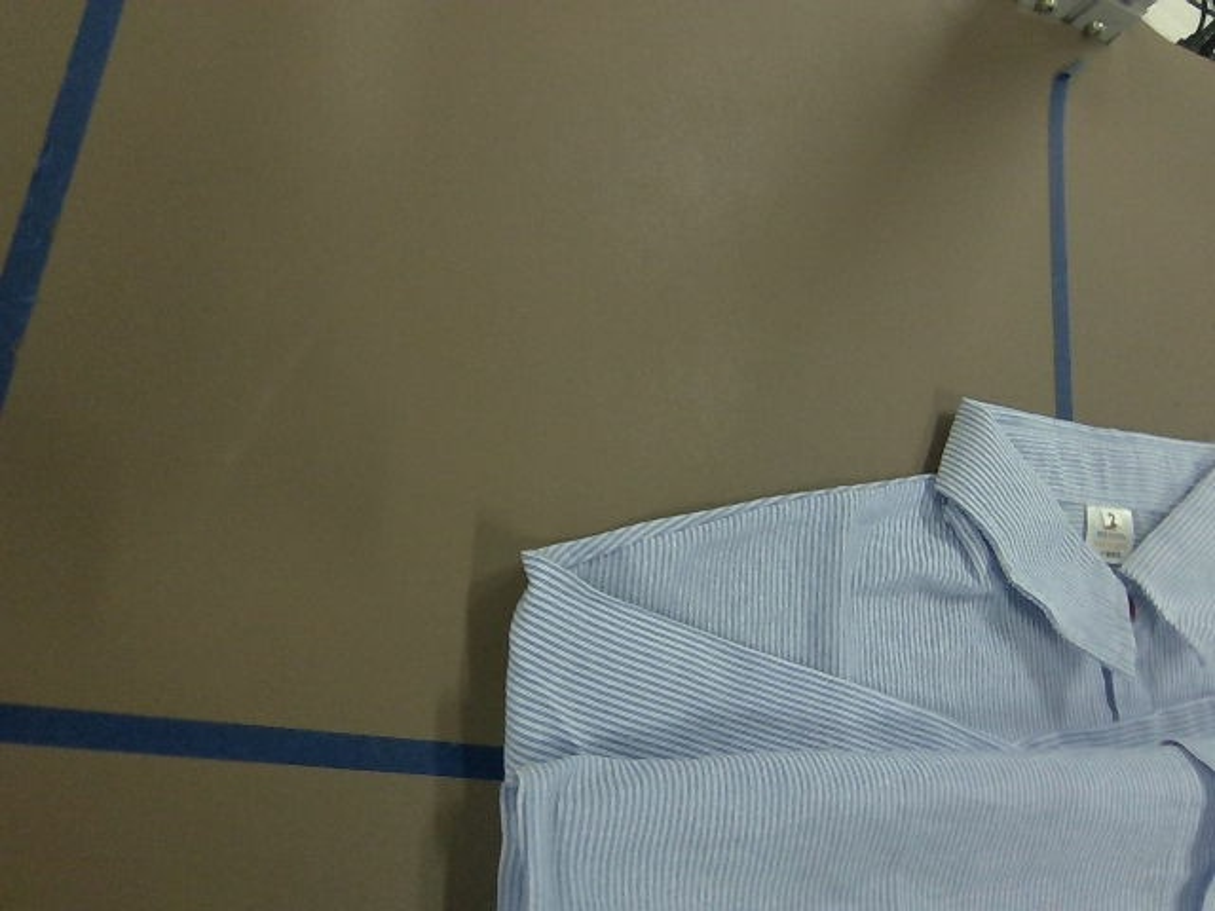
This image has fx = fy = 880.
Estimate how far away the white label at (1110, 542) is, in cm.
38.4
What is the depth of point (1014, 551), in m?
0.347
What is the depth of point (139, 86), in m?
0.275
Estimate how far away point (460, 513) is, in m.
0.284
